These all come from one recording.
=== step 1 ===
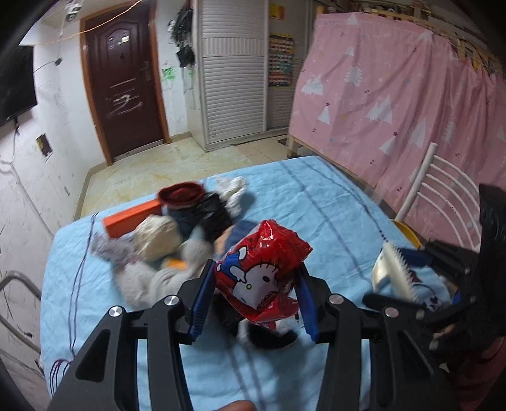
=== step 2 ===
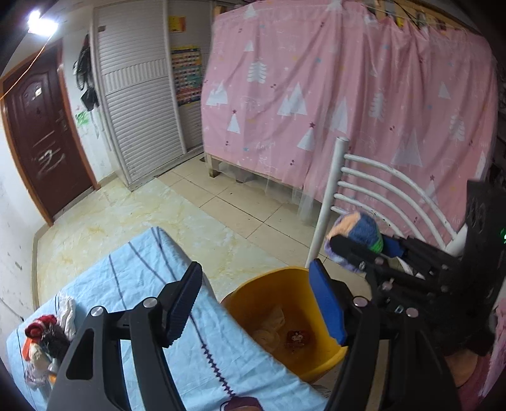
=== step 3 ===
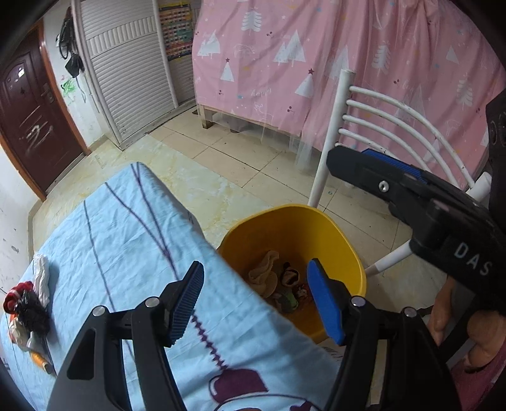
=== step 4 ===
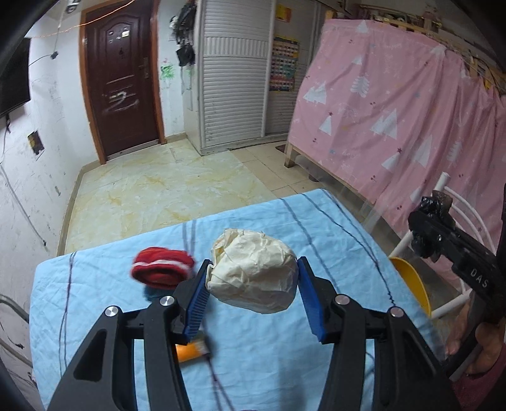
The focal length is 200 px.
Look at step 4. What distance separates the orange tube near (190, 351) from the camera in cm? Approx. 14.5 centimeters
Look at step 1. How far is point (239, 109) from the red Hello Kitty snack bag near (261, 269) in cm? Approx. 210.6 centimeters
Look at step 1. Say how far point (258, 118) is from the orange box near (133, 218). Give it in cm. Approx. 214.5 centimeters
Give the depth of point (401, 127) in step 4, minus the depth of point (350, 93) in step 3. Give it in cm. 56.0 centimeters
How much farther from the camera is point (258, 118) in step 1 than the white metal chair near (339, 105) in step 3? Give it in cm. 170.2 centimeters
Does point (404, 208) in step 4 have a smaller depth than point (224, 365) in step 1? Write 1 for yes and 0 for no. 0
